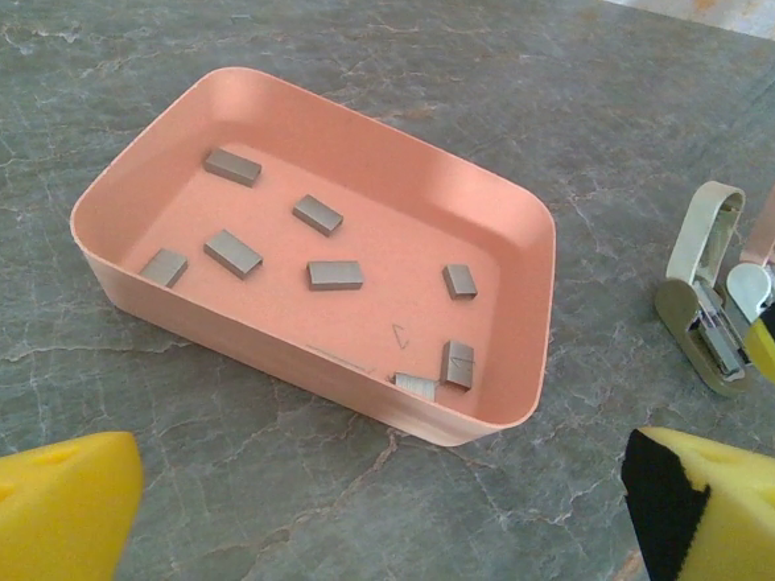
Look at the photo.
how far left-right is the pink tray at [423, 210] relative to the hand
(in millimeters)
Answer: That's 22 millimetres to the right.
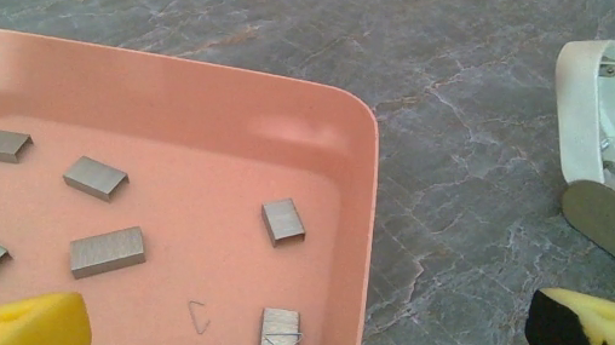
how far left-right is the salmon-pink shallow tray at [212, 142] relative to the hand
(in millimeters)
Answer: That's 40 millimetres to the left.
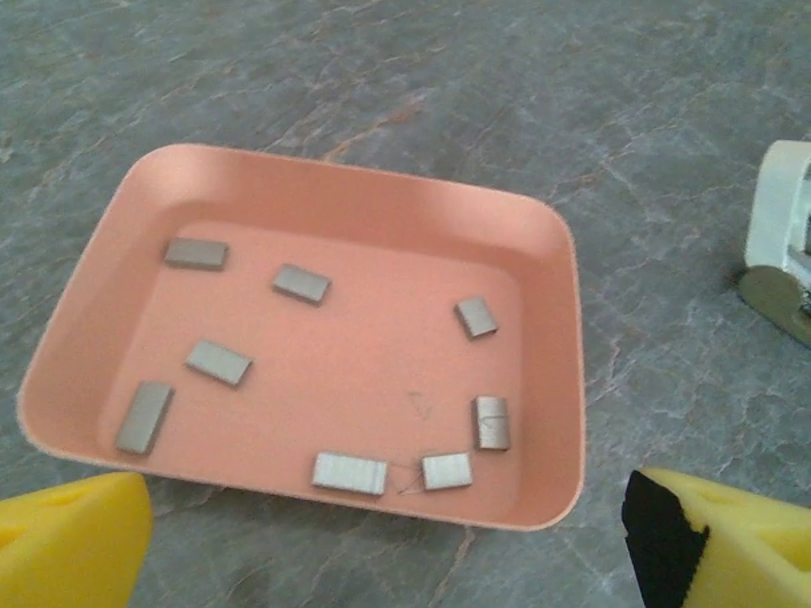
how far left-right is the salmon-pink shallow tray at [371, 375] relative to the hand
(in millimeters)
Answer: That's 6 millimetres to the left.
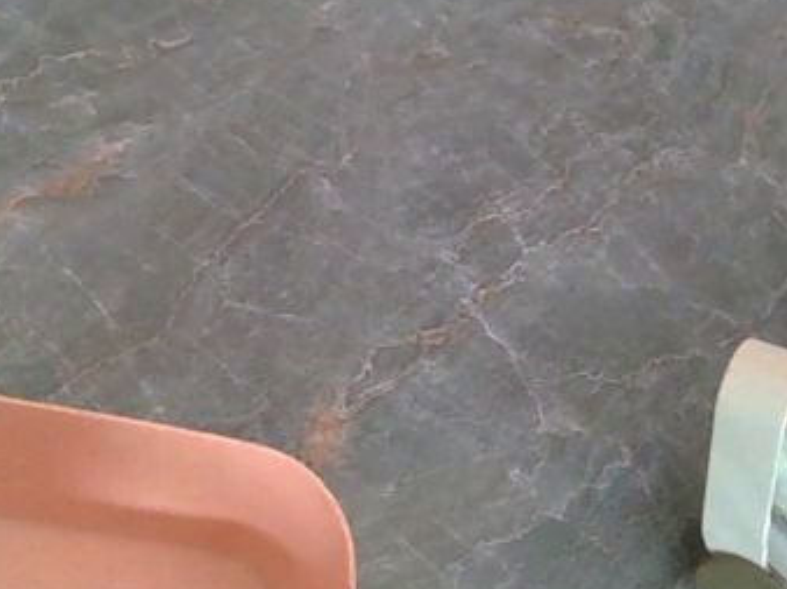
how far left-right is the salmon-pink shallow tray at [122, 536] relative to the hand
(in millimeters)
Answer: That's 60 millimetres to the left.
